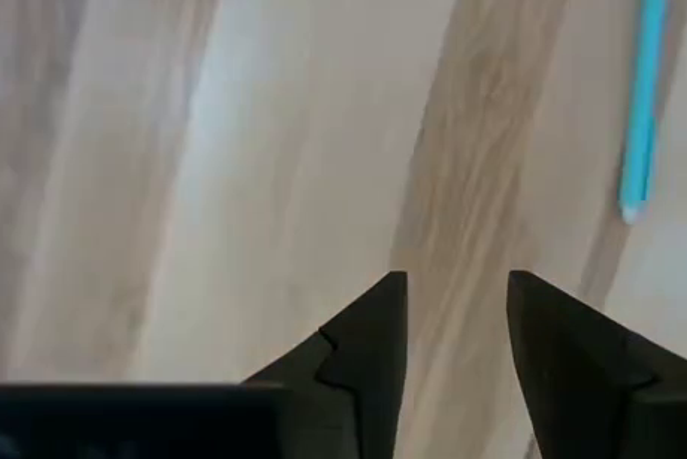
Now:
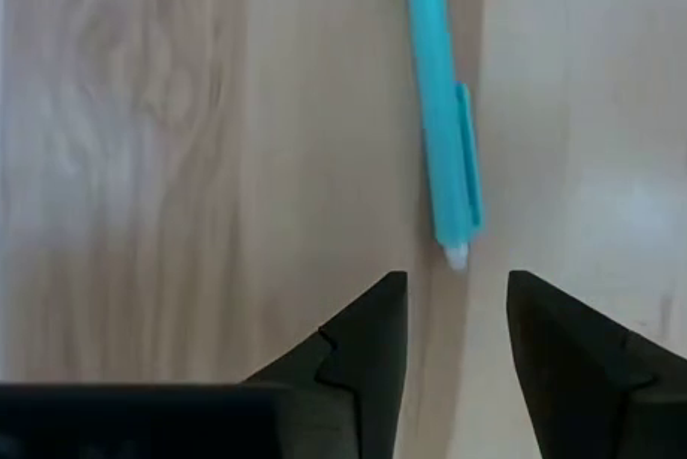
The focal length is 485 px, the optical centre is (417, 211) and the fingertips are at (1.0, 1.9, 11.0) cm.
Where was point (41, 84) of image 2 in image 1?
[449, 82]
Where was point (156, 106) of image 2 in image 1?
[496, 101]
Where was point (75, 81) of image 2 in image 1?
[464, 83]
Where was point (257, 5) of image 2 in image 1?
[555, 60]
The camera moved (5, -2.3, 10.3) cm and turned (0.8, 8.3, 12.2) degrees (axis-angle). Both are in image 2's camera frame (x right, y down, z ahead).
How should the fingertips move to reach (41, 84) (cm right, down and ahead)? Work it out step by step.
Match in image 1: (449, 82)
Lens distortion: small
With the camera's turn undone = (449, 82) rotated by (-0.8, -8.3, -12.2) degrees = (352, 92)
Disparity in x = 352 − 41 = 311 px
Pixels from centre = 352 − 417 = -65 px
Depth = (focal length × move right − pixels from centre × move ahead) / disparity = (485 × 5 − (-65) × 10.3) / 311 = (2425 − (-669.5)) / 311 = 3094.5 / 311 = 10.0 cm
Right of the camera = (x − centre x) × depth / focal length = (41 − 417) × 10.0 / 485 = -7.8 cm
Down from the camera = (y − centre y) × depth / focal length = (84 − 211) × 10.0 / 485 = -2.6 cm
Offset = (right, down, depth) − fingertips = (-7.8, -2.6, 10.0) − (1.0, 1.9, 11.0) = (-8.8, -4.5, -1.0) cm
Is that point where the fingertips would close? no
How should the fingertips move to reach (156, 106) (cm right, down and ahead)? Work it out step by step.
Match in image 1: (496, 101)
Lens distortion: small
With the camera's turn undone = (496, 101) rotated by (-0.8, -8.3, -12.2) degrees = (402, 102)
Disparity in x = 402 − 156 = 246 px
Pixels from centre = 402 − 417 = -15 px
Depth = (focal length × move right − pixels from centre × move ahead) / disparity = (485 × 5 − (-15) × 10.3) / 246 = (2425 − (-154.5)) / 246 = 2579.5 / 246 = 10.5 cm
Right of the camera = (x − centre x) × depth / focal length = (156 − 417) × 10.5 / 485 = -5.7 cm
Down from the camera = (y − centre y) × depth / focal length = (106 − 211) × 10.5 / 485 = -2.3 cm
Offset = (right, down, depth) − fingertips = (-5.7, -2.3, 10.5) − (1.0, 1.9, 11.0) = (-6.7, -4.2, -0.5) cm
Is that point where the fingertips would close? no
